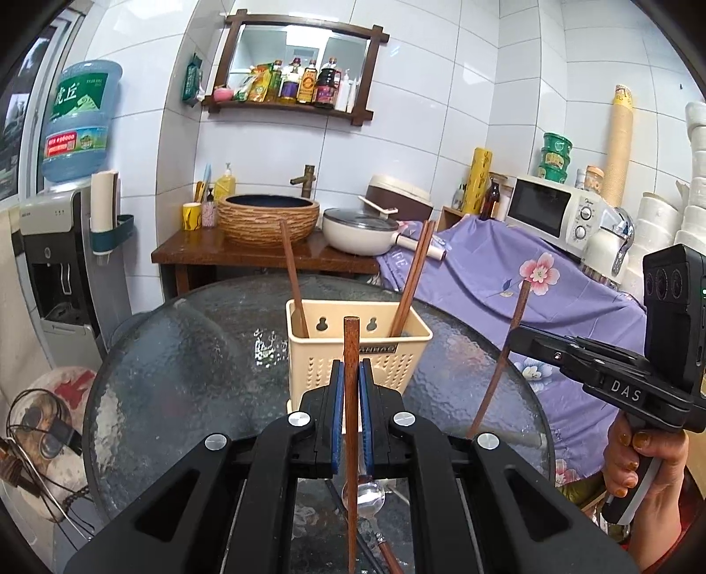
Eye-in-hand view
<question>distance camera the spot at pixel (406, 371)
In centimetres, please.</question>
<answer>around 28.3 centimetres</answer>
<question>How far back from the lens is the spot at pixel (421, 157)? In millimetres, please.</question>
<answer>around 1232 millimetres</answer>
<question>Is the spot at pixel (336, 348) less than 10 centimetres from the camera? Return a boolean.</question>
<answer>false</answer>
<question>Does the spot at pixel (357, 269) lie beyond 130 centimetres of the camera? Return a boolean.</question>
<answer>false</answer>
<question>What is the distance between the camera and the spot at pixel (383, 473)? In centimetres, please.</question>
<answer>around 6.4 centimetres</answer>
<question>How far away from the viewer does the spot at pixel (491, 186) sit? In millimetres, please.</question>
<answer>around 1064 millimetres</answer>
